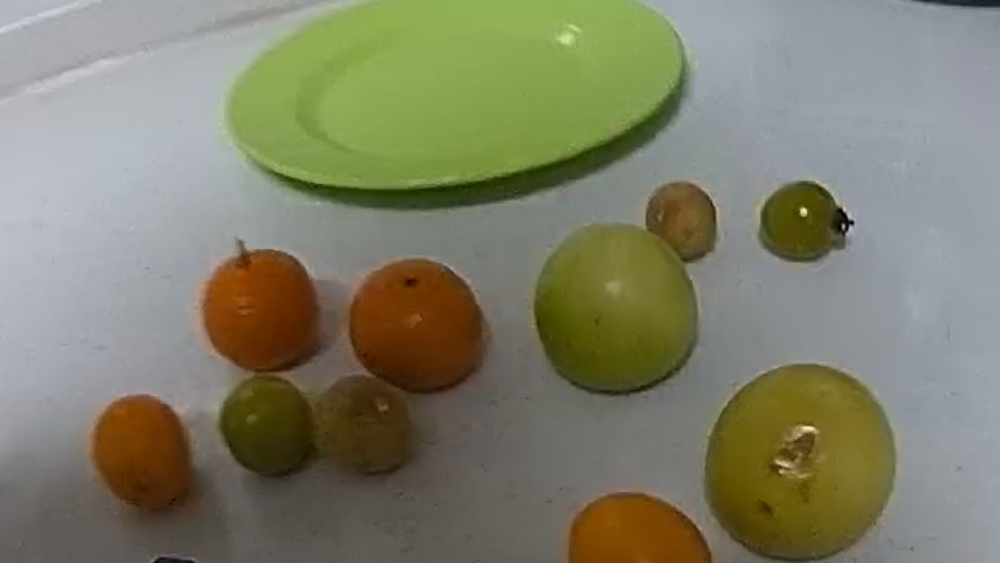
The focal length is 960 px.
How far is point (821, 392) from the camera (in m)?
0.224
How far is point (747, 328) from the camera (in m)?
0.313
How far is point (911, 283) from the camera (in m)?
0.328
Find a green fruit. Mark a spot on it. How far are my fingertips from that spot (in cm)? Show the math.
Where the fingertips would meet: pixel (627, 542), depth ≈ 12.9 cm
Green fruit: pixel (619, 322), depth ≈ 27.1 cm
Forward = object depth − fingertip depth = 27.1 − 12.9 = 14.2 cm
Right of the fingertips ≈ -0.1 cm
Down from the fingertips ≈ -2.4 cm
Distance = √(forward² + right² + down²) = √(14.2² + (-0.1)² + (-2.4)²) = 14.4 cm
